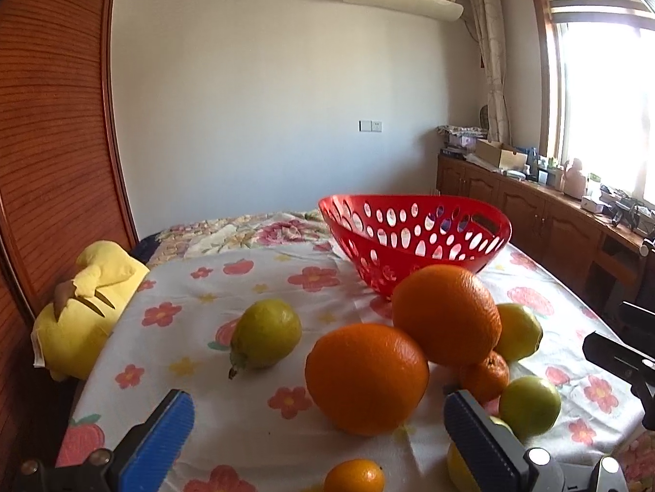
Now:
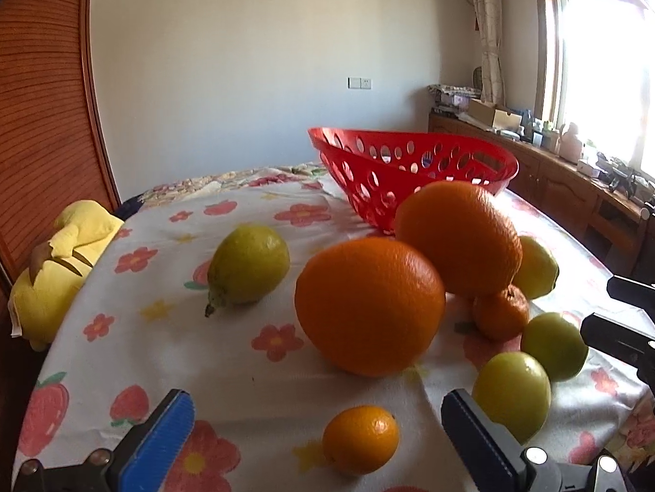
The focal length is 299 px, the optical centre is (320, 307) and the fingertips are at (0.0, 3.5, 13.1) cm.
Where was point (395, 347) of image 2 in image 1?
[383, 414]
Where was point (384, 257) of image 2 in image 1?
[377, 344]
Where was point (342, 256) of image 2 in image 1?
[342, 342]
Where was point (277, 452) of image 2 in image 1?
out of view
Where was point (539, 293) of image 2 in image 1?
[523, 355]
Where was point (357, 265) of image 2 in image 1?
[354, 350]
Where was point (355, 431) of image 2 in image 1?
[348, 479]
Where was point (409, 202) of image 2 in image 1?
[403, 286]
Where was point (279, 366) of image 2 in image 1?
[291, 423]
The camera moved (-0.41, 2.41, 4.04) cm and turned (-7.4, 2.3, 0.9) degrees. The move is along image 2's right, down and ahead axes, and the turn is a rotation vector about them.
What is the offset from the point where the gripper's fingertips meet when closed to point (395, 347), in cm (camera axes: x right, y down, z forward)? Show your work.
In image 1: (383, 414)
Lens distortion: too large to triangulate
Depth by eye: about 14.5 cm
Right of the camera = (x - centre x) * depth / focal length = (395 - 320) * 14.5 / 299 = 3.6 cm
Down from the camera = (y - centre y) * depth / focal length = (347 - 307) * 14.5 / 299 = 1.9 cm
From the fingertips = (right, down, depth) - fingertips = (3.6, 1.9, 14.5) - (0.0, 3.5, 13.1) = (3.6, -1.6, 1.4) cm
Between the fingers? no
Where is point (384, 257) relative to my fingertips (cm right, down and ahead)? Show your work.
In image 1: (377, 344)
Lens distortion: small
With the camera's turn undone = (377, 344) rotated by (7.4, -2.3, -0.9) degrees = (365, 304)
Shift in y = 304 - 257 = 47 px
Pixels from centre = 304 - 307 = -3 px
Depth = (focal length * move down - pixels from centre * move ahead) / shift = (299 * 2.41 - (-3) * 4.04) / 47 = (720.59 - (-12.12)) / 47 = 732.71 / 47 = 15.6 cm
Right of the camera = (x - centre x) * depth / focal length = (384 - 320) * 15.6 / 299 = 3.3 cm
Down from the camera = (y - centre y) * depth / focal length = (257 - 307) * 15.6 / 299 = -2.6 cm
From the fingertips = (right, down, depth) - fingertips = (3.3, -2.6, 15.6) - (0.0, 3.5, 13.1) = (3.3, -6.1, 2.5) cm
Between the fingers? no
